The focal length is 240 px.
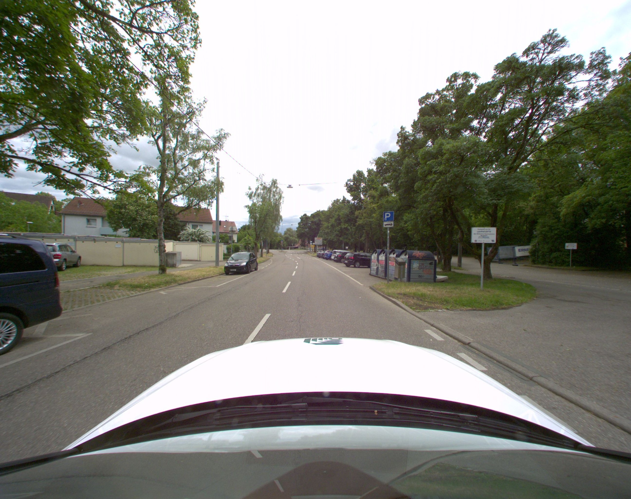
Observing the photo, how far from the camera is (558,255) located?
20940 millimetres

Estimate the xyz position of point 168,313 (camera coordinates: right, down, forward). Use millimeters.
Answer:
(-3951, 1683, 6161)

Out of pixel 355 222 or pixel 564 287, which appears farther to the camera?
pixel 355 222

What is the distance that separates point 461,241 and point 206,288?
11.5 m

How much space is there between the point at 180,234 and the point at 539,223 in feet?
149

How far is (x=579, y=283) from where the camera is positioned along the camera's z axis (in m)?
12.1

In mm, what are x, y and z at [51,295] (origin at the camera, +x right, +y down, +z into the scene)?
(-4951, 866, 4354)

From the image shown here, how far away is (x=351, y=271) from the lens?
17308mm

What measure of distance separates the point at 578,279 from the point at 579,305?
414 inches

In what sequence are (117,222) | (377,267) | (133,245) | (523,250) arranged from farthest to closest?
(117,222)
(523,250)
(133,245)
(377,267)

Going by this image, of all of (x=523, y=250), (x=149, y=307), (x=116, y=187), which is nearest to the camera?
(x=149, y=307)

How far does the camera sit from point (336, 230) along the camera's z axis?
5154cm

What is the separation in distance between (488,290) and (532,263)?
912 inches

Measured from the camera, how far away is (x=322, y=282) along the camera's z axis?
1144cm

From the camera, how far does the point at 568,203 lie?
1814 centimetres

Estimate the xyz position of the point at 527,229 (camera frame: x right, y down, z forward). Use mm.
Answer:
(26791, -2338, 30418)

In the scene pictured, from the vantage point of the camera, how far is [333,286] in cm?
1013

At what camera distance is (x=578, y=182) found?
66.5 feet

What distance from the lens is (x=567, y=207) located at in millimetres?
19608

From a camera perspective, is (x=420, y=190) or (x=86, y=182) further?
(x=420, y=190)

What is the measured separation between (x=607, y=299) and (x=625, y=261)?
2002 centimetres

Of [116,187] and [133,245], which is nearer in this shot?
[116,187]

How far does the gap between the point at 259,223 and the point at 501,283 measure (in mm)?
33913
